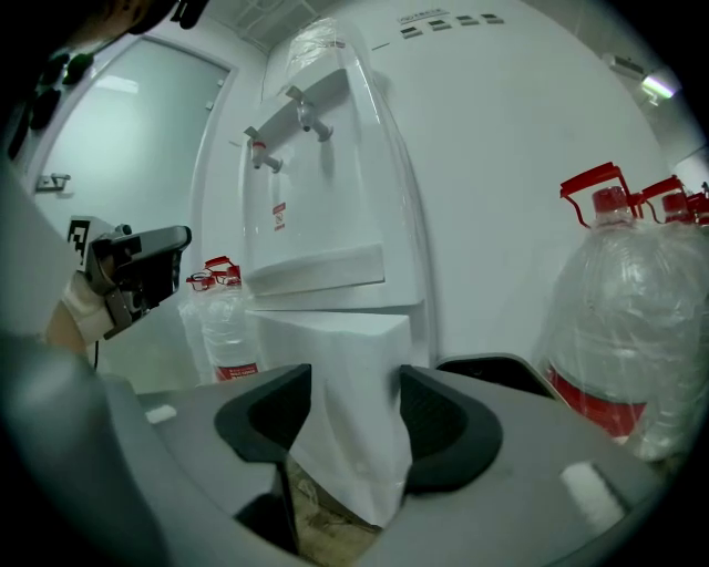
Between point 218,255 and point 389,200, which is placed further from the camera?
point 218,255

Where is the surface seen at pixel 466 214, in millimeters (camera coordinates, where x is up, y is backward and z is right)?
(161, -336, 263)

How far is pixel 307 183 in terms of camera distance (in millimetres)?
229

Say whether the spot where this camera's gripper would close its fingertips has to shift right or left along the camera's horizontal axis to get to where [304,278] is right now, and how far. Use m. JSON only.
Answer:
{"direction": "left", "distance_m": 0.050}

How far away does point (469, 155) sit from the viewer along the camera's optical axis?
12.34 inches

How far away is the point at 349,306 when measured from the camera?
0.566 feet

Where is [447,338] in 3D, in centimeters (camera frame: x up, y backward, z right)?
(-13.6, -36.8, 22.4)

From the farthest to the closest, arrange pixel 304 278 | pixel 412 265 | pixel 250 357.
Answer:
1. pixel 250 357
2. pixel 304 278
3. pixel 412 265

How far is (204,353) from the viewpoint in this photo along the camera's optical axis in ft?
1.231

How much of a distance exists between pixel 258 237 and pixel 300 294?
0.171 meters

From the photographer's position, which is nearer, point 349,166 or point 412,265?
point 412,265

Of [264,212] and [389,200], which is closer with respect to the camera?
[389,200]

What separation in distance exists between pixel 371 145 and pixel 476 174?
34.1cm

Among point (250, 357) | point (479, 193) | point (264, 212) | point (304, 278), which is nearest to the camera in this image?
point (304, 278)

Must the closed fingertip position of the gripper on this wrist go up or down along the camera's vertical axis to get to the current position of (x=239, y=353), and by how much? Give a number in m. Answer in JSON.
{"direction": "down", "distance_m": 0.132}

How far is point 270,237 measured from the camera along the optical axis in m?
0.275

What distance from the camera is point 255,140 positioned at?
21.3 cm

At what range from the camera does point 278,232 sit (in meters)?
0.266

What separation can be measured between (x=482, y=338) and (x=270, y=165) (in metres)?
0.574

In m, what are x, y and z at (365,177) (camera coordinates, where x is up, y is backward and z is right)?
(0.118, -0.170, 0.011)

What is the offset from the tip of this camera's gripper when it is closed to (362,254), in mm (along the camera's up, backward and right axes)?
(80, -50, 14)

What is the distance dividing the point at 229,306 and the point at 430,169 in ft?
2.069

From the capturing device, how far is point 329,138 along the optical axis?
205 millimetres

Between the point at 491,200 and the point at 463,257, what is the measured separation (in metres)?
0.154

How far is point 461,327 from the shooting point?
0.352 meters

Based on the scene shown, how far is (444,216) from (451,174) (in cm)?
11.5

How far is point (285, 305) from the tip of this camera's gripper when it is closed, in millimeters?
145
